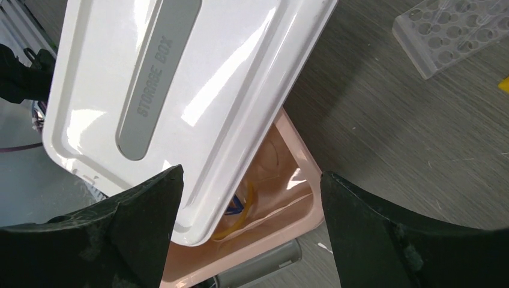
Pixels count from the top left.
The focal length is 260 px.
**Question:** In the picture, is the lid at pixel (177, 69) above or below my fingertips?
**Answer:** above

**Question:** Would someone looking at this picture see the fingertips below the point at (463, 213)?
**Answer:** no

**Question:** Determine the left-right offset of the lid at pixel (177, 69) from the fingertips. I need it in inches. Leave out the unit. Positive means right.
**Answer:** -2.5

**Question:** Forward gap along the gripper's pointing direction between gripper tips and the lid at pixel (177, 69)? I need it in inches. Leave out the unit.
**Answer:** 4.2

